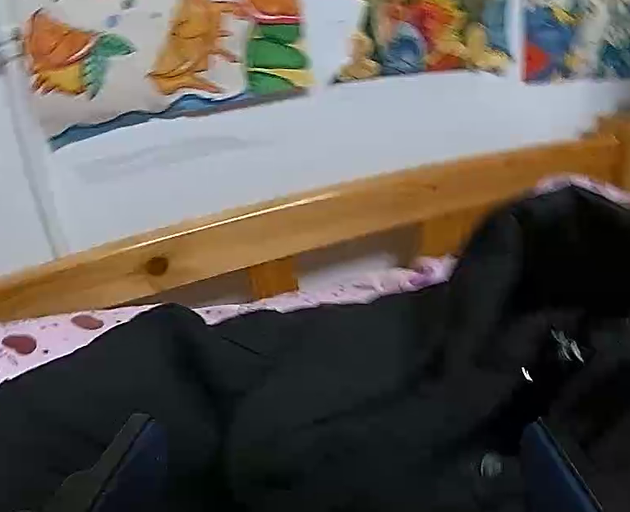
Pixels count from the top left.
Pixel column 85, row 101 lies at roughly 16 in from the camera.
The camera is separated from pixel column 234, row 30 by 17 in.
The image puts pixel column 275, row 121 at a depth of 19 in.
